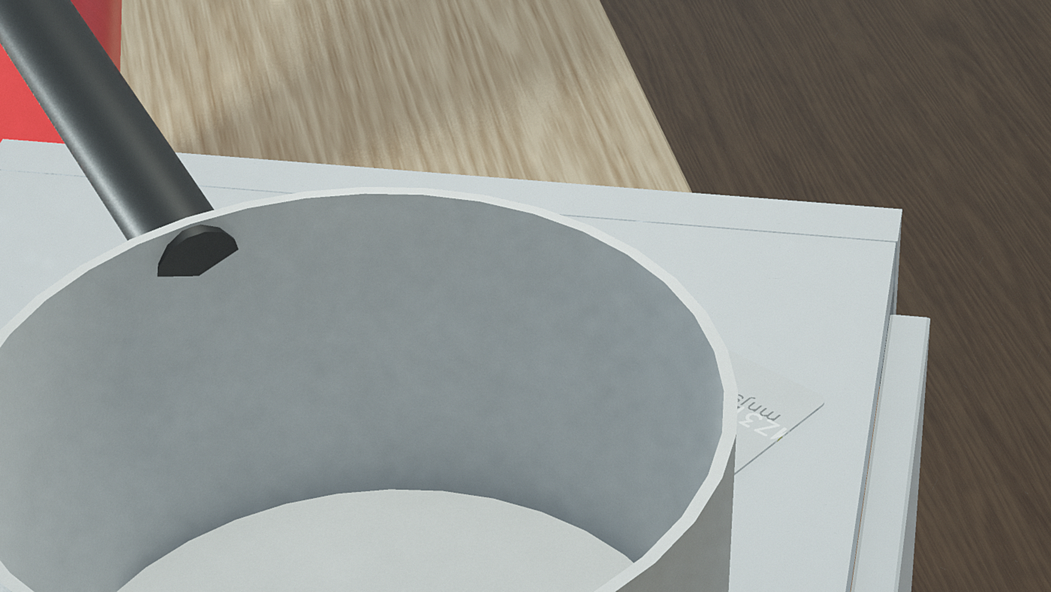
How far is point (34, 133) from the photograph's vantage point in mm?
1226

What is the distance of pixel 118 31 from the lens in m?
1.26

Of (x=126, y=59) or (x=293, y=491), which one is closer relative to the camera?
(x=293, y=491)

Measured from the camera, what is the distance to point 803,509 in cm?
64.3

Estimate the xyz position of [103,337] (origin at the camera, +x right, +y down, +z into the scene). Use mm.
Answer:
(-100, 10, 589)

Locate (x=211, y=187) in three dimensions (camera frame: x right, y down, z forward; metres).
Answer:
(-0.099, -0.034, 0.781)

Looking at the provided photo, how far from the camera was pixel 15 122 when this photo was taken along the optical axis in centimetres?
122.1

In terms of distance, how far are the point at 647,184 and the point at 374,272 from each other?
79.6 cm

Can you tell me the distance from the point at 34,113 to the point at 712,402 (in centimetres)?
73.5

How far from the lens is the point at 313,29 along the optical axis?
5.119 feet

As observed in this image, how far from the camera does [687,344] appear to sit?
22.10 inches

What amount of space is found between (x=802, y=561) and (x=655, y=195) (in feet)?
0.57

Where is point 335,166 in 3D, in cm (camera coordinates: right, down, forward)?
(-6.1, -4.1, 78.8)

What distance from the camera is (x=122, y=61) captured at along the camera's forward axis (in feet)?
5.04

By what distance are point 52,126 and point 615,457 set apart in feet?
2.22

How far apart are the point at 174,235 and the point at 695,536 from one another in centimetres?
16.2

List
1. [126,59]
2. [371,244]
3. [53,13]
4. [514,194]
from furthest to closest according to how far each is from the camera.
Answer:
[126,59] → [514,194] → [53,13] → [371,244]

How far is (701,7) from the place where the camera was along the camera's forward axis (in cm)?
288.5

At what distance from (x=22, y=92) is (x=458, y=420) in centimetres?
63.5

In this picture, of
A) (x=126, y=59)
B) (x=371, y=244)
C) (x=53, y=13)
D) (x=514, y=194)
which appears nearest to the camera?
(x=371, y=244)

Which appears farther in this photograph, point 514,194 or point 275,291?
point 514,194

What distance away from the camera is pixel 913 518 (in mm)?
759

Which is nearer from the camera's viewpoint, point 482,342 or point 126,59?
point 482,342
